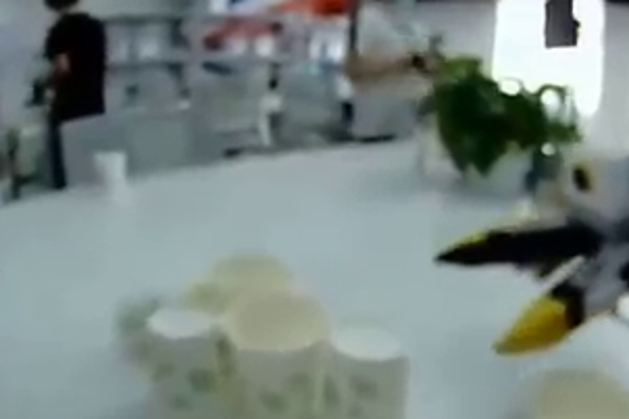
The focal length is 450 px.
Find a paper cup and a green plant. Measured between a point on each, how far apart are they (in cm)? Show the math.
Paper cup: pixel (273, 326), depth: about 29.8 cm
Green plant: pixel (486, 119), depth: about 82.0 cm
Offset in the image plane: about 51.4 cm
Depth offset = 82.0 - 29.8 = 52.2 cm
Total distance = sqrt(offset in the image plane^2 + depth offset^2) = sqrt(51.4^2 + 52.2^2) = 73.3 cm
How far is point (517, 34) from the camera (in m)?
4.71
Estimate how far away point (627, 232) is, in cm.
26.7
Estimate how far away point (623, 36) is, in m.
3.62
